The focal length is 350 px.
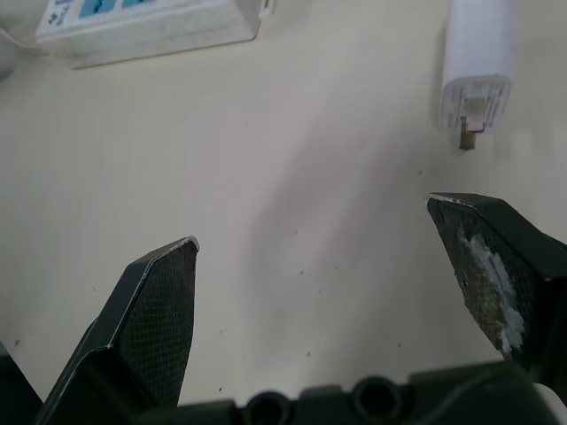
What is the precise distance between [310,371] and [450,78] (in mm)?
123

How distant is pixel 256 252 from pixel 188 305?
74 millimetres

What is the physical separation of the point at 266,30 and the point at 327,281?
0.16 meters

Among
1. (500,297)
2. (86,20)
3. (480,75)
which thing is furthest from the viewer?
(86,20)

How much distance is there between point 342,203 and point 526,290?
9.9cm

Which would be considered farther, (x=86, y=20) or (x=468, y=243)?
(x=86, y=20)

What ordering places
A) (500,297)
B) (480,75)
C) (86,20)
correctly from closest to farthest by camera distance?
1. (500,297)
2. (480,75)
3. (86,20)

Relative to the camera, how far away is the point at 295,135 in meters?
0.18

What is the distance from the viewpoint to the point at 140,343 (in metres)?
0.07

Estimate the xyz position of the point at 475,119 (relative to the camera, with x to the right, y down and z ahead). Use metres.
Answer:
(0.078, -0.037, 0.139)

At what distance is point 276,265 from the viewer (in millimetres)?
157

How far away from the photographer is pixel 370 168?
0.16 metres

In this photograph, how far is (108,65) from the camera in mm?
263

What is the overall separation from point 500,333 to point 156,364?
0.07 metres

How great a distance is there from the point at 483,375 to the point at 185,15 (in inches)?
8.95

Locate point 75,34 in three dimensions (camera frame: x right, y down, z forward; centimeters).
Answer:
(-14.1, -12.3, 23.8)

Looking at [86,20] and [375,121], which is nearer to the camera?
[375,121]

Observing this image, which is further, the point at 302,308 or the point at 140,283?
the point at 302,308

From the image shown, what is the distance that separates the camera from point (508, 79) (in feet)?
0.40

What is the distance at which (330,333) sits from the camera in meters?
0.14

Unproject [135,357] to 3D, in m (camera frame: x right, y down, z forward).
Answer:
(-0.026, 0.027, 0.063)

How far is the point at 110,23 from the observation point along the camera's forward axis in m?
0.22

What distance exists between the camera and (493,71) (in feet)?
0.40
